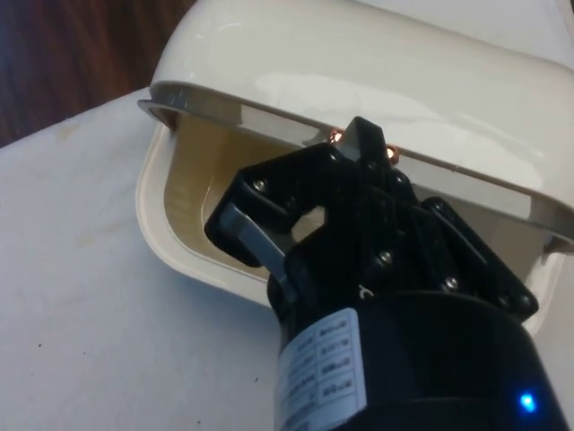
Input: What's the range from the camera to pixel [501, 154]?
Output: 31.9 cm
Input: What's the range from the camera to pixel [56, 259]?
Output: 59.7 cm
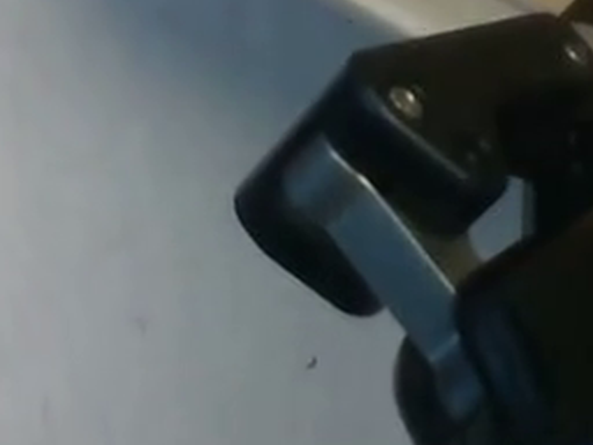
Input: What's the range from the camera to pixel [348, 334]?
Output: 43.3 cm
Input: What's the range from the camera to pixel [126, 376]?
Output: 43.8 cm
